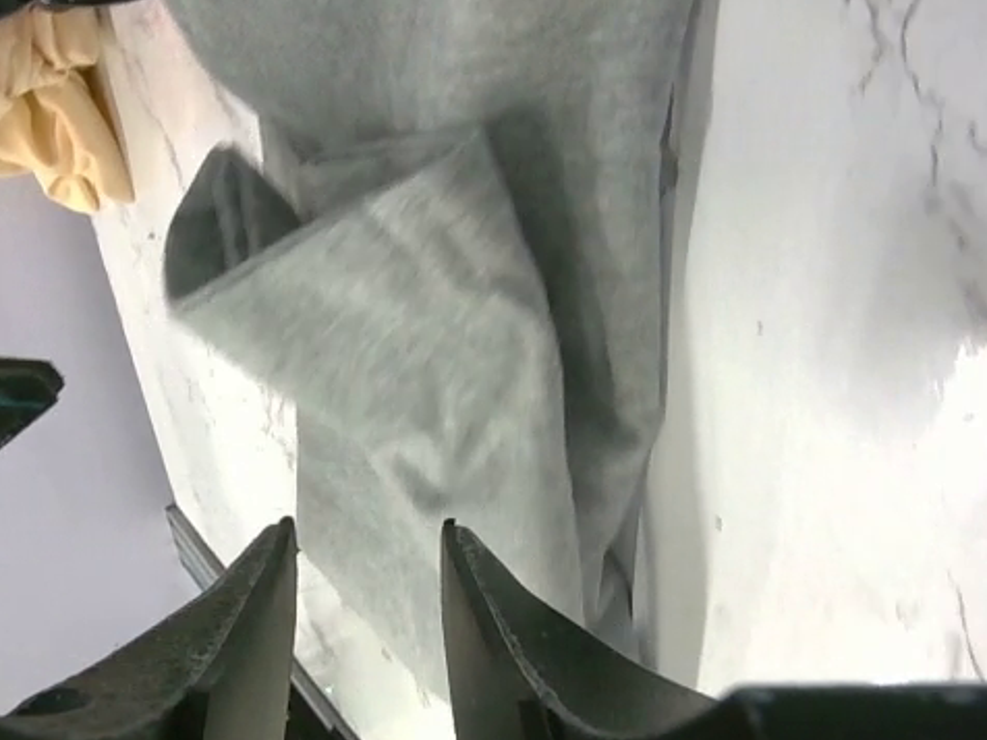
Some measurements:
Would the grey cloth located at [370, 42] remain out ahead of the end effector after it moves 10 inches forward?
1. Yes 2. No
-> 2
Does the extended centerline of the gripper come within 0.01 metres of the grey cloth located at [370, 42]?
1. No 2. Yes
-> 1
